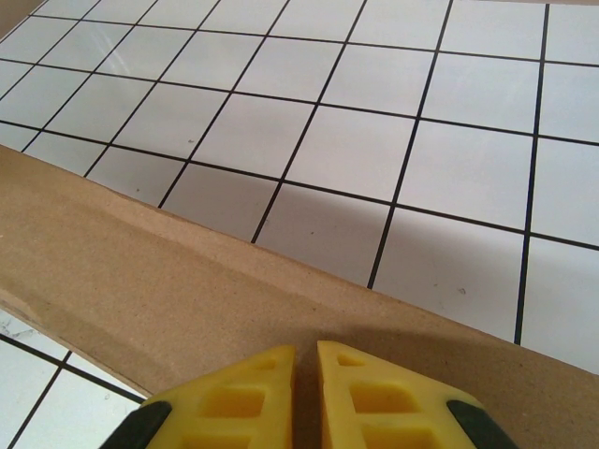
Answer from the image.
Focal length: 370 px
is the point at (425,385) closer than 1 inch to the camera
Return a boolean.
false
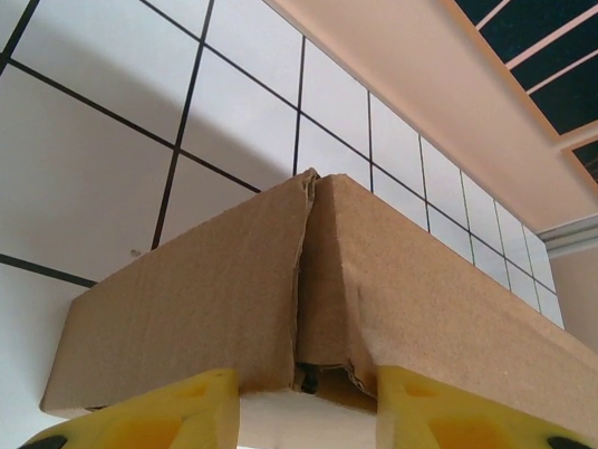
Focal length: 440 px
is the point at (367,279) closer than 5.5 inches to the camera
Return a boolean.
true
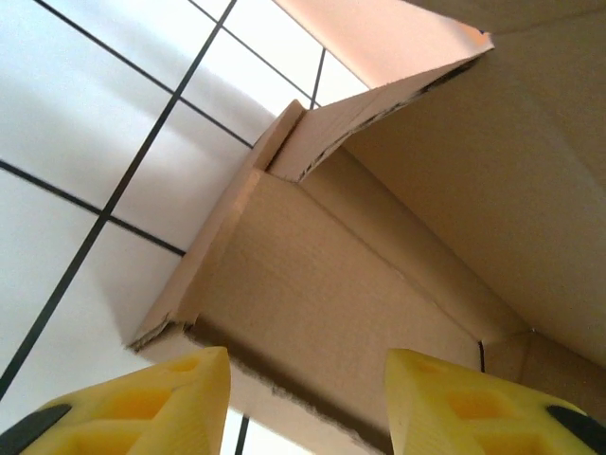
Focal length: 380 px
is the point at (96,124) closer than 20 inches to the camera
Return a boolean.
true
